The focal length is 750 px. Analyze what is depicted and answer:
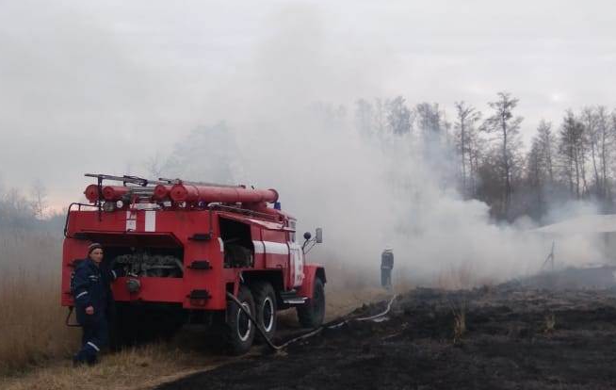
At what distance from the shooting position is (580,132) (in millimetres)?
56802

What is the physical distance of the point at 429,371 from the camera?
31.0 ft

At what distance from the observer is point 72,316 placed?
13624mm

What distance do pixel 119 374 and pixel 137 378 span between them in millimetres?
279

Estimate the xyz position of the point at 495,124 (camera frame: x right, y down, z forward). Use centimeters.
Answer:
(1337, -498, 5308)

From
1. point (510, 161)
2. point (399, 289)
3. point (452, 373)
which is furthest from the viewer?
point (510, 161)

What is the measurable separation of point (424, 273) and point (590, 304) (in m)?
12.4

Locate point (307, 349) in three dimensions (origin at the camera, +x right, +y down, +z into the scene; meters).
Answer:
(-0.01, 2.48, 11.93)

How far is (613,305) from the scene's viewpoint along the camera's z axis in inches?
675

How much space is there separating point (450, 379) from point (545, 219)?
4324cm

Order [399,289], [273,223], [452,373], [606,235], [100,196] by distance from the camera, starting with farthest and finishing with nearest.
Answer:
[606,235] → [399,289] → [273,223] → [100,196] → [452,373]

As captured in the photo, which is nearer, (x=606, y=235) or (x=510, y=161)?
(x=606, y=235)

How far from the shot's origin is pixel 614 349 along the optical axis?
10.8 meters

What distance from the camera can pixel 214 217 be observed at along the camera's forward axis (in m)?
10.9

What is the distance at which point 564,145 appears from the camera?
58.0m

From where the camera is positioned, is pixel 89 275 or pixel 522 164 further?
pixel 522 164

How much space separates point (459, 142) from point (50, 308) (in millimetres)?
41301

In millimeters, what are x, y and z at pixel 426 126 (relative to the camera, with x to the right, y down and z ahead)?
(8204, -4720, 51971)

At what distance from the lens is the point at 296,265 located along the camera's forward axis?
1449cm

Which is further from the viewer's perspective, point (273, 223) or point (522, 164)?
point (522, 164)

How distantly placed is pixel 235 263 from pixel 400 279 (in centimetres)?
1642

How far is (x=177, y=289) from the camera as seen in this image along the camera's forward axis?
10.9 meters

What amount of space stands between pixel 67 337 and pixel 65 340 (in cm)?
9
